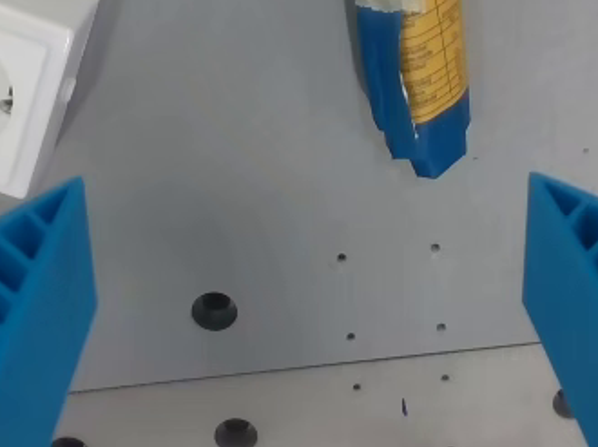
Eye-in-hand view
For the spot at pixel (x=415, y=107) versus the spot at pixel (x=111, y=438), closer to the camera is the spot at pixel (x=415, y=107).
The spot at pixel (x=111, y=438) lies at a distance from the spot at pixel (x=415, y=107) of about 201 millimetres.
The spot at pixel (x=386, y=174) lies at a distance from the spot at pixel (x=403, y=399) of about 102 millimetres.
